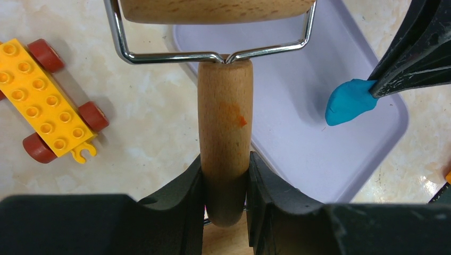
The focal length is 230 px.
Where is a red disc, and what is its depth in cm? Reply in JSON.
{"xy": [41, 50], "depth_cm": 18.9}
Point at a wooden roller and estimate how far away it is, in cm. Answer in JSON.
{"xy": [226, 79], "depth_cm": 8.6}
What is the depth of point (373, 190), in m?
0.33
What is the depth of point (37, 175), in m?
0.20
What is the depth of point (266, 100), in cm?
27.6
